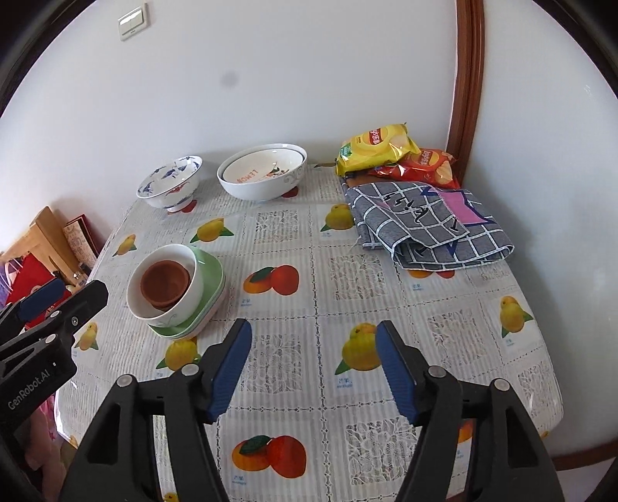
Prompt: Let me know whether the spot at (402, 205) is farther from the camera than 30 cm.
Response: yes

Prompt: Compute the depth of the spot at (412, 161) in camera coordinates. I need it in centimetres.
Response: 45.0 cm

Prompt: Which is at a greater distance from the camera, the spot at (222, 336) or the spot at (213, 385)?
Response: the spot at (222, 336)

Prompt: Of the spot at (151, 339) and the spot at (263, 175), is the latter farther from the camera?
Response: yes

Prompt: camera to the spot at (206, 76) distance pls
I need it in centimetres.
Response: 39.0 cm

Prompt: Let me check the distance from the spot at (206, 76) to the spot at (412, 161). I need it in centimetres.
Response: 52.0 cm

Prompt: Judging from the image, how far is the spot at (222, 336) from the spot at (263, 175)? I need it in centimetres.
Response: 38.9 cm

